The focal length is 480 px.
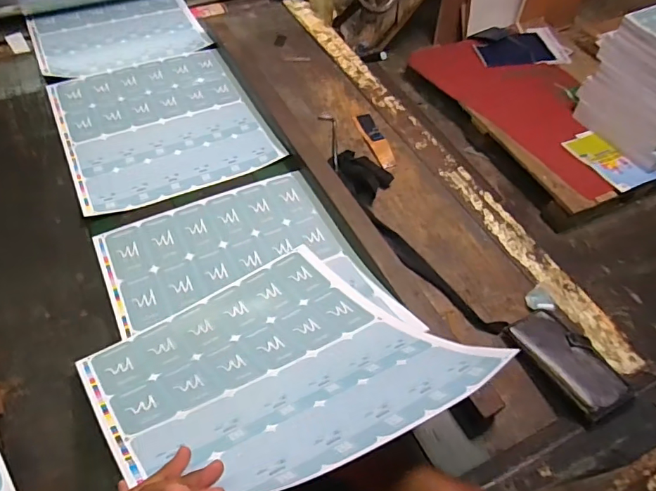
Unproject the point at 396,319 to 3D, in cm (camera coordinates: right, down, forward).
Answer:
(9.0, 9.7, 63.6)

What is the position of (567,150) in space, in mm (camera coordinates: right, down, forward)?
(969, -386, 1991)

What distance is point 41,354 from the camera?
2.065ft

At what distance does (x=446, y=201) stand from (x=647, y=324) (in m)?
1.252

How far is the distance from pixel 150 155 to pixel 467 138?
64.38 inches

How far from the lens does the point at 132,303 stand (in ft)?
2.232

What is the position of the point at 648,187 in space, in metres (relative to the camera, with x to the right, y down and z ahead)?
(1.323, -0.238, 2.039)

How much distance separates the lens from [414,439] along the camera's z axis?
60.1cm

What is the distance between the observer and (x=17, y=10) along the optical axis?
3.516 ft

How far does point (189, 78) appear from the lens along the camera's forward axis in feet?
3.258

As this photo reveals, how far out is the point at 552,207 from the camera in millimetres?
1857

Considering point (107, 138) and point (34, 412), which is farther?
point (107, 138)

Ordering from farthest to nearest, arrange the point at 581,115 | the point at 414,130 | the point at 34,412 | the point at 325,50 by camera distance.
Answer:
1. the point at 581,115
2. the point at 325,50
3. the point at 414,130
4. the point at 34,412

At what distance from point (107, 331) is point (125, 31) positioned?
0.765 metres

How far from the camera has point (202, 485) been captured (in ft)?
1.111

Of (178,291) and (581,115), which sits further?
(581,115)

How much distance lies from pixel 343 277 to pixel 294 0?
2.801ft

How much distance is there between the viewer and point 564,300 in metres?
0.745

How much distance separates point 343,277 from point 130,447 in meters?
0.373

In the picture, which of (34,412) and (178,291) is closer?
(34,412)

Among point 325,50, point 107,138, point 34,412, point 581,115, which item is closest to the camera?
point 34,412

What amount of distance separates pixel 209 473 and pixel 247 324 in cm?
30.7

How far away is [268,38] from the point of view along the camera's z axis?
43.71 inches
